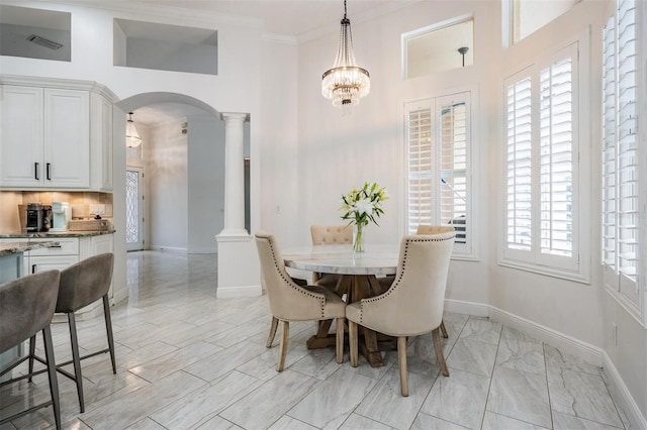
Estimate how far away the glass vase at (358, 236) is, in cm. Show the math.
Opposite edges: (358, 224), (357, 252)
Physical span ≈ 25.0 cm
Apparent span = √((358 − 357)² + (252 − 224)²) = 28 px
Focal length ≈ 320 px
Distance = focal length × physical span ÷ apparent span = 320 × 25.0 ÷ 28 = 285.7 cm
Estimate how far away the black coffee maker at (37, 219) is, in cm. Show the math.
Opposite edges: (38, 203), (38, 232)
Physical span ≈ 32.5 cm
Apparent span = 232 − 203 = 29 px
Distance = focal length × physical span ÷ apparent span = 320 × 32.5 ÷ 29 = 358.6 cm
